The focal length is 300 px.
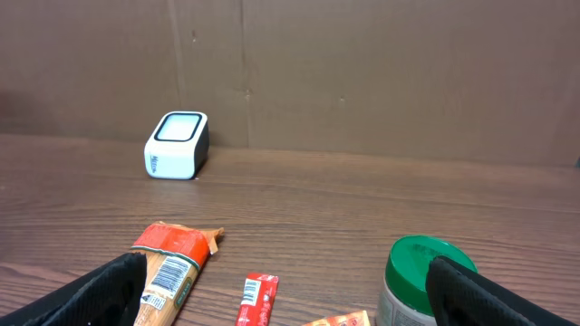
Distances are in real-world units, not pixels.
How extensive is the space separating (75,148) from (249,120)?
389mm

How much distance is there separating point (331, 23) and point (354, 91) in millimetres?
129

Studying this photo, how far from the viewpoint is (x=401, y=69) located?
53.2 centimetres

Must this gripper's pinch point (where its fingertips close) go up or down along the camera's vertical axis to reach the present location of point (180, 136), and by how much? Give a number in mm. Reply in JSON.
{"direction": "up", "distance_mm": 80}

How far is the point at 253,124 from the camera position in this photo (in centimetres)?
62.5

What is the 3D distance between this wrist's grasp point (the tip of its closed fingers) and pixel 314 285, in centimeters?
24.1

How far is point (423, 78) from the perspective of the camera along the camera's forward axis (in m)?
0.533

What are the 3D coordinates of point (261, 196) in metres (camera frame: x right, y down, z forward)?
(-0.041, 0.056, 0.469)

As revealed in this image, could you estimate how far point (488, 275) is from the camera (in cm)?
32.5

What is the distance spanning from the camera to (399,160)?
0.587 metres

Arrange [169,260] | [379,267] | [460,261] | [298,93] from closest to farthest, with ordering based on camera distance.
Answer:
[460,261] → [169,260] → [379,267] → [298,93]

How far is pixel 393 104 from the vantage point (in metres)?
0.561

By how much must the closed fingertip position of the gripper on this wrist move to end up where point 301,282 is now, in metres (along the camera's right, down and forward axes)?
(0.015, 0.096, 0.224)

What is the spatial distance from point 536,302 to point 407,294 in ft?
0.604

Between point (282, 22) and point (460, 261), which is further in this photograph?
point (282, 22)

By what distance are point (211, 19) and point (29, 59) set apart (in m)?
0.444

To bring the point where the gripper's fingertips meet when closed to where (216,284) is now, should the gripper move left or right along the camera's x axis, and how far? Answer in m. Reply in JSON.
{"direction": "left", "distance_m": 0.076}

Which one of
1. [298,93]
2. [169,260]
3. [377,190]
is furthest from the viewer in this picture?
[298,93]

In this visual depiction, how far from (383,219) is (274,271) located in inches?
7.03

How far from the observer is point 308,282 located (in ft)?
1.040

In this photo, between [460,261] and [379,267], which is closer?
[460,261]

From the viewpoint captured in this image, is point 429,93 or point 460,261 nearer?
point 460,261

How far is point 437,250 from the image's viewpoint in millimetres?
241

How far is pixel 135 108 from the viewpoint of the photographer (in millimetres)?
654

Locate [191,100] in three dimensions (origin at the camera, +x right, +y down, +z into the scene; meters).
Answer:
(-0.204, -0.130, 0.626)

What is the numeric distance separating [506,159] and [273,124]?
46.8cm

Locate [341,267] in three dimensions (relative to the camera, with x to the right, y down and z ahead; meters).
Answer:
(0.062, 0.122, 0.337)
